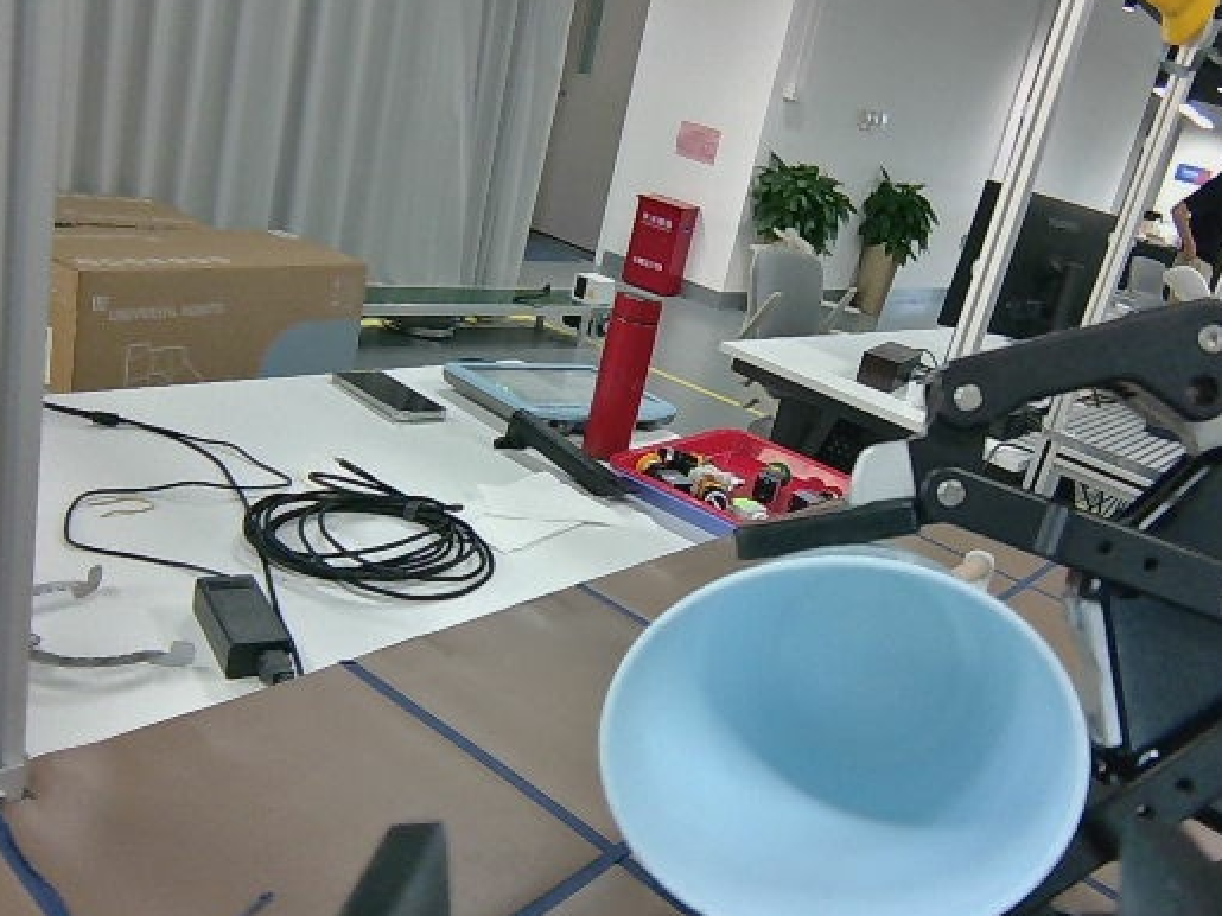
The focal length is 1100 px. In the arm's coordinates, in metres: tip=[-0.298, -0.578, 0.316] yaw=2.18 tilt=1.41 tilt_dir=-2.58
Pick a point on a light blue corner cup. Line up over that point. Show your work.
Light blue corner cup: pixel (843, 746)
Going straight down, the gripper lands: below the picture
Error right in the picture ≈ 0.021 m
Error up in the picture ≈ 0.069 m
Picture right, in the arm's axes = (cos(yaw), sin(yaw)) = (cos(2.18), sin(2.18)) = (-0.572, 0.820)
Picture up, in the arm's axes = (-sin(yaw), cos(yaw)) = (-0.820, -0.572)
Move = error right × picture right + error up × picture up = 0.021 × (-0.572, 0.820) + 0.069 × (-0.820, -0.572) = (-0.069, -0.022) m
New position = tip + move = (-0.298, -0.578) + (-0.069, -0.022) = (-0.367, -0.600) m
Distance to move = √((-0.069)² + (-0.022)²) = 0.072 m
Already lined up (within 0.02 m)? 0.072 ≥ 0.02, so no
